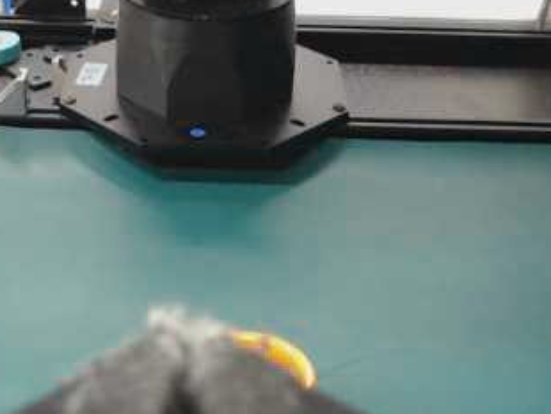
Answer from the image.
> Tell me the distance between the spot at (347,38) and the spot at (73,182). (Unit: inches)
About 10 in.
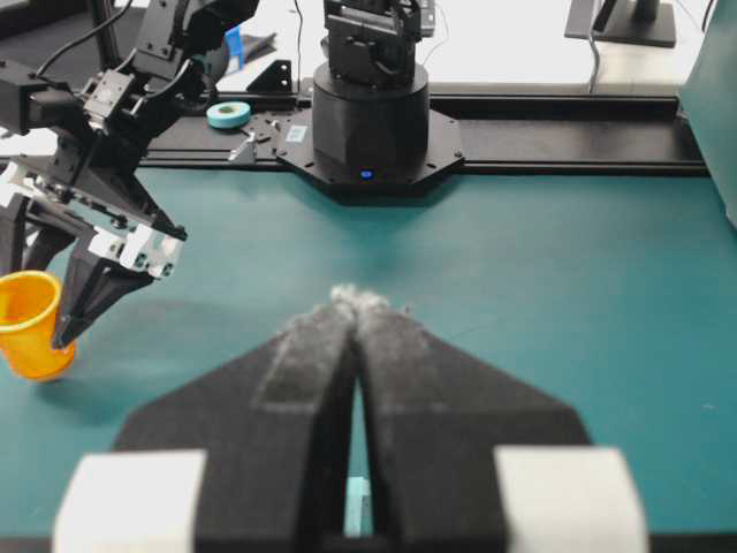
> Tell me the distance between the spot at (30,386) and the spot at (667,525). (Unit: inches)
About 16 in.
